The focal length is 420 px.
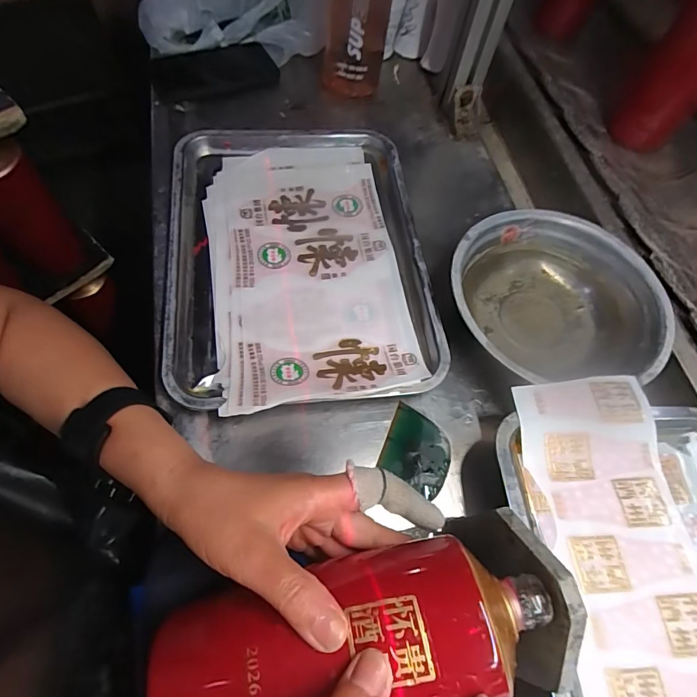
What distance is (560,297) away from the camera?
470 millimetres

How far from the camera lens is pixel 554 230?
0.466 m

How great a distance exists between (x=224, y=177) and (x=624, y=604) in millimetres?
537

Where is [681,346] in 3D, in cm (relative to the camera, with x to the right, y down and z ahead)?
(30.5, -0.1, 40.7)

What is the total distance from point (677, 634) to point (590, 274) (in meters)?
0.324

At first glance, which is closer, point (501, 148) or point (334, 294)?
point (334, 294)

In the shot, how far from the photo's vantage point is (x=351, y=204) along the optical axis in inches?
19.17

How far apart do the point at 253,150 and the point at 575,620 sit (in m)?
0.525

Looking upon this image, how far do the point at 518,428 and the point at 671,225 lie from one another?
35.6 centimetres

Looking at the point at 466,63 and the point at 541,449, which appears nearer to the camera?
the point at 541,449

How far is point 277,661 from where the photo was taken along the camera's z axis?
0.626 ft

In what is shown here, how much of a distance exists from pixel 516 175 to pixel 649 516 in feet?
1.547

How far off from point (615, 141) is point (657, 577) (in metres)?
0.529

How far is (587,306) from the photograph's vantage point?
46.2cm

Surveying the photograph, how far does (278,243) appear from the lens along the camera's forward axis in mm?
450

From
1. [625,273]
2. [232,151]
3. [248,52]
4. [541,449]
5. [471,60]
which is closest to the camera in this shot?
[541,449]

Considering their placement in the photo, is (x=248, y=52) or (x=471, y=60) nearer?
(x=471, y=60)

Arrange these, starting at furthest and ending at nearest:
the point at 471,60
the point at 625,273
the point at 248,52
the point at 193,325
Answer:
1. the point at 248,52
2. the point at 471,60
3. the point at 625,273
4. the point at 193,325

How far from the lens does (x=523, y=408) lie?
0.345 metres

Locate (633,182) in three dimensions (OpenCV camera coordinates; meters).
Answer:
(0.343, -0.199, 0.542)

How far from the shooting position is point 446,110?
59.6 cm

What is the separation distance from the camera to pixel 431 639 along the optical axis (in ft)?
0.617

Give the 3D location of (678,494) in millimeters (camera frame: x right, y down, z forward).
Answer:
(254, 114, 335)
